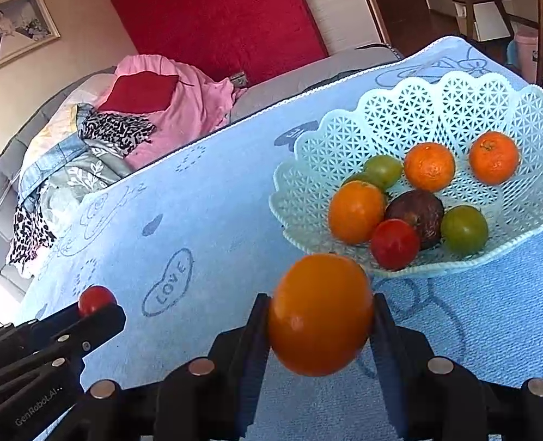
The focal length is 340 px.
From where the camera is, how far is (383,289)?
20.0cm

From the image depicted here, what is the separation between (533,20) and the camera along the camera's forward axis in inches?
58.73

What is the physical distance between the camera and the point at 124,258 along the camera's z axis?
1.295 ft

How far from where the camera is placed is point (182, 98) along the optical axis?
5.948 ft

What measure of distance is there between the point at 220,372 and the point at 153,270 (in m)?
0.291

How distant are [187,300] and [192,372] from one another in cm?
21.9

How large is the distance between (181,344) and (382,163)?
0.216 metres

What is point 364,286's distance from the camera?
105 millimetres

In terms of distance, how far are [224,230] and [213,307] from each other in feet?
0.312

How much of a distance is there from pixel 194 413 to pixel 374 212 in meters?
0.166

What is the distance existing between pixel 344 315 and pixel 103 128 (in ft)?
5.168

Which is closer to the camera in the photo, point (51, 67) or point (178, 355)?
point (178, 355)

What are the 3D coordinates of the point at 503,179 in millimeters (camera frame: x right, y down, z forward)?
(158, -29, 190)

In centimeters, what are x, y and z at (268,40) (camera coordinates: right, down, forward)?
(-6.9, -164.6, 276.9)

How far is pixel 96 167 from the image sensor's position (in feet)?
3.687

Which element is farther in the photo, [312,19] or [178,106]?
[312,19]

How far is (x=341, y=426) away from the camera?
5.95 inches

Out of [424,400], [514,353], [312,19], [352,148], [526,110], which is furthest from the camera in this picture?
[312,19]

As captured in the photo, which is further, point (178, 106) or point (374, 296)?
point (178, 106)

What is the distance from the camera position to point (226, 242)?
321mm

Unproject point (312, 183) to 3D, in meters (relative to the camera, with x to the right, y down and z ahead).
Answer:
(0.032, -0.029, 0.265)

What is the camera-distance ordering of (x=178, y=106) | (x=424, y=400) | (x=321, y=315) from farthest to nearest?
(x=178, y=106)
(x=321, y=315)
(x=424, y=400)

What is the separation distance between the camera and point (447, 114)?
256mm
